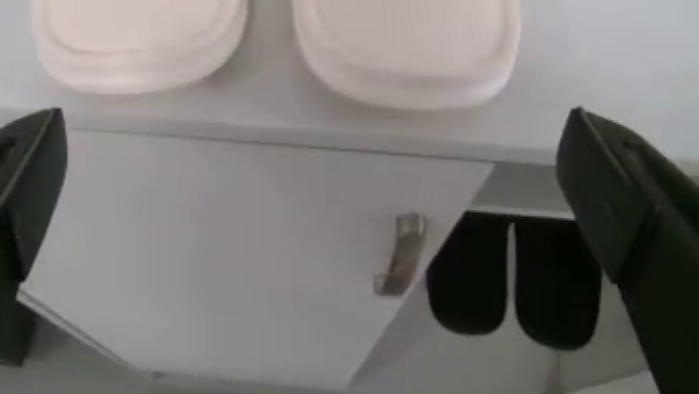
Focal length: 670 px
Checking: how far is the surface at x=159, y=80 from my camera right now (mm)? approx. 271 millimeters
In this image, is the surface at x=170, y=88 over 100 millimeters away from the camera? yes
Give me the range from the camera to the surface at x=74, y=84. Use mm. approx. 269 millimeters
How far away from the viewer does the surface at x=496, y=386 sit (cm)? approx. 82.2 centimeters
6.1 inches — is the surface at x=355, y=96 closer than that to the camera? no
